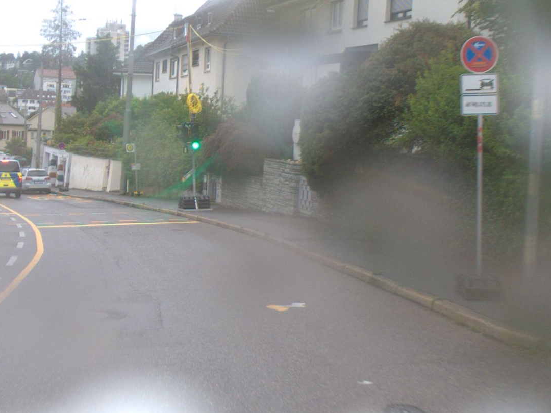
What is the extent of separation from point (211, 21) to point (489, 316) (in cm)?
4628

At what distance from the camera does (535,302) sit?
8.43m

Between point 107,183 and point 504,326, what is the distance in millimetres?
42441

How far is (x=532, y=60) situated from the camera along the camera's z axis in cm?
1418

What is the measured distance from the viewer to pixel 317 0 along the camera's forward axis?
35.6 meters

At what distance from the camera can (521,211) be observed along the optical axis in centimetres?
1316

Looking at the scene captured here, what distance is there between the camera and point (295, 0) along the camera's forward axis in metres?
36.4

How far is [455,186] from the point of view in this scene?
1623 centimetres

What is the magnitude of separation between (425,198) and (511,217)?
3454mm

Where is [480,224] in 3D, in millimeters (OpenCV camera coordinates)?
(3513, 291, 14508)

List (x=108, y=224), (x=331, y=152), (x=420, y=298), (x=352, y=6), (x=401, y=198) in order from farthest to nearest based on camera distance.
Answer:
1. (x=352, y=6)
2. (x=108, y=224)
3. (x=331, y=152)
4. (x=401, y=198)
5. (x=420, y=298)

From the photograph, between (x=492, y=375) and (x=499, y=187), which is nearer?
(x=492, y=375)

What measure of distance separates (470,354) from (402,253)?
7.77m

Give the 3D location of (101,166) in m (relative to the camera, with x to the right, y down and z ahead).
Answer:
(-10.54, -2.28, 49.29)

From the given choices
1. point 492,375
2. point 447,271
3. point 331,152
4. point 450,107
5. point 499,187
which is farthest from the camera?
point 331,152

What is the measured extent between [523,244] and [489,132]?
2032 mm

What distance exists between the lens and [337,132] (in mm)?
19910

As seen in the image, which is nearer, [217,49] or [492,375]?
[492,375]

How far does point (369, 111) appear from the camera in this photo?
722 inches

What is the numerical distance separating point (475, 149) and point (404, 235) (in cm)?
303

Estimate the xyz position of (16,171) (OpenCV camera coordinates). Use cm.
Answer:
(-1340, -173, 4172)

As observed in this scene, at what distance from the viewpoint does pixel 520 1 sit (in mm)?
16176

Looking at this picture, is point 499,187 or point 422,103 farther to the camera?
point 422,103
